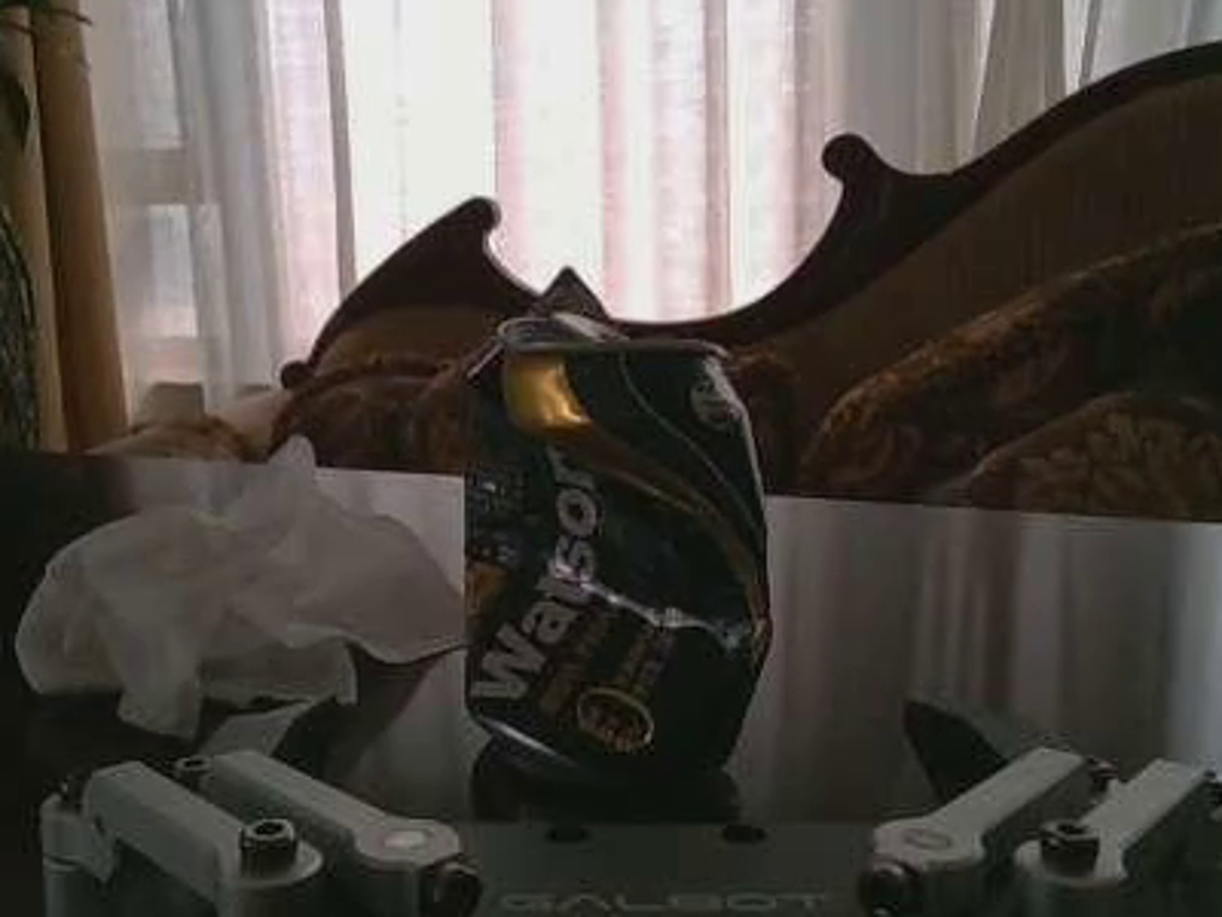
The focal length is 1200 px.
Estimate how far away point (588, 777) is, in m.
0.257
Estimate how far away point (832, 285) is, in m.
1.659
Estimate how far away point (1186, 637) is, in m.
0.339
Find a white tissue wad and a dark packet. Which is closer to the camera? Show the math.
White tissue wad: pixel (175, 606), depth ≈ 28.5 cm
Dark packet: pixel (618, 582), depth ≈ 24.6 cm
Compare the depths: 24.6 < 28.5
Closer: dark packet
